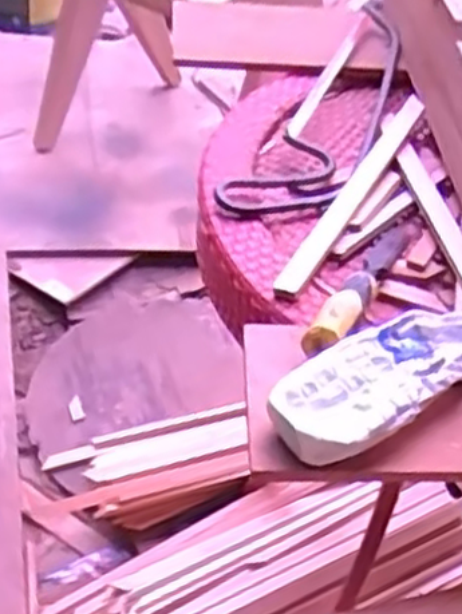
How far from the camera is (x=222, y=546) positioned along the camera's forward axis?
1.28 metres

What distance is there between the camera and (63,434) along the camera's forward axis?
1.53 metres

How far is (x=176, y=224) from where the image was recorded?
1.85 m

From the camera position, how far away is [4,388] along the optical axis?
1.58 metres

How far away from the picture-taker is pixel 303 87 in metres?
1.05

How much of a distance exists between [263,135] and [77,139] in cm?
111.5

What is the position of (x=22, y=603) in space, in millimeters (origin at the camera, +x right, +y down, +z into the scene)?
(-320, 453, 1332)

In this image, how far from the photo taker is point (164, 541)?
137.4cm

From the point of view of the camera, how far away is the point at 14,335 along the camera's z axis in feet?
5.57

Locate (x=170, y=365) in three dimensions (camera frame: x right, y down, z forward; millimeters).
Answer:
(-110, 108, 1632)

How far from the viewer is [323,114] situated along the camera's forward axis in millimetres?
1027

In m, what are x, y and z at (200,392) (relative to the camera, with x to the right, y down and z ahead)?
(-0.055, 0.152, 1.578)

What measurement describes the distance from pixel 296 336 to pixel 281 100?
42.5cm

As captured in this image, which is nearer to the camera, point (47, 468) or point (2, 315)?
point (47, 468)

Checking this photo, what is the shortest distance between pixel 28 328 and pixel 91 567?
0.52 metres

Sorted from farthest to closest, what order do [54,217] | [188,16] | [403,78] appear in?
[54,217]
[188,16]
[403,78]

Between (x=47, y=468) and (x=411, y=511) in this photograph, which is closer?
(x=411, y=511)

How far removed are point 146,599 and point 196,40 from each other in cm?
75.8

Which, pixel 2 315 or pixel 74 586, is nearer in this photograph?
pixel 74 586

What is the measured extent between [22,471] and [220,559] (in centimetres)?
42.6

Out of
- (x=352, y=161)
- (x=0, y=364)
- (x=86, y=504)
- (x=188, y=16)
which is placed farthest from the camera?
(x=0, y=364)

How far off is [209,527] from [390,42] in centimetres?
73.6

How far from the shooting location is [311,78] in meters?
1.05
